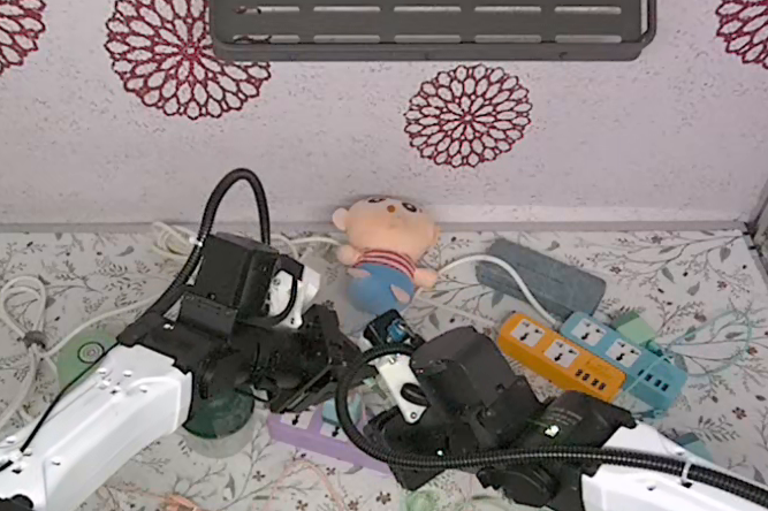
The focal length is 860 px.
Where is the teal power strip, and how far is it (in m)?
(655, 378), 1.042 m
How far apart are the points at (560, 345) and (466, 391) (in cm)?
47.8
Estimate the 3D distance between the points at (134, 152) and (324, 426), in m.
0.48
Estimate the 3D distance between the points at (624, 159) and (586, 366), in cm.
33.4
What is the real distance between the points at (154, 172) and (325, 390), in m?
0.56
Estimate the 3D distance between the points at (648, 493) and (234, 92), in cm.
76.8
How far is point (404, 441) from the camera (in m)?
0.74
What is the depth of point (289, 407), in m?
0.79
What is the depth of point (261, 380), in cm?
75.2
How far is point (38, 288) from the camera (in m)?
1.16
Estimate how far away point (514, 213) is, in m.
1.27
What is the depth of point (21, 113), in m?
1.12
